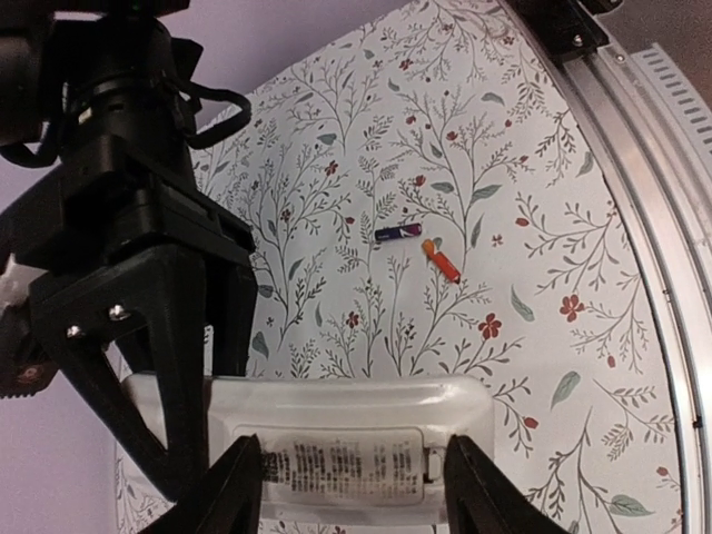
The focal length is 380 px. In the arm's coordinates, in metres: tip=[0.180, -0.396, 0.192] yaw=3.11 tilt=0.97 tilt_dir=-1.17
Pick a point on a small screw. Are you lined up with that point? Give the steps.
Small screw: pixel (117, 314)
Spot straight below the gripper: (357, 457)
Gap right in the picture: about -0.051 m
Gap up in the picture: about 0.034 m
Picture right, in the arm's axes = (cos(yaw), sin(yaw)) = (cos(3.11), sin(3.11)) = (-1.000, 0.032)
Picture up, in the arm's axes = (-sin(yaw), cos(yaw)) = (-0.032, -1.000)
Move = gap right * picture right + gap up * picture up = -0.051 * (-1.000, 0.032) + 0.034 * (-0.032, -1.000) = (0.050, -0.036) m
Goal = tip + move = (0.180, -0.396) + (0.050, -0.036) = (0.230, -0.432) m
Distance to move = sqrt(0.050^2 + (-0.036)^2) = 0.062 m
Lined up (within 0.02 m)? 0.062 >= 0.02, so no
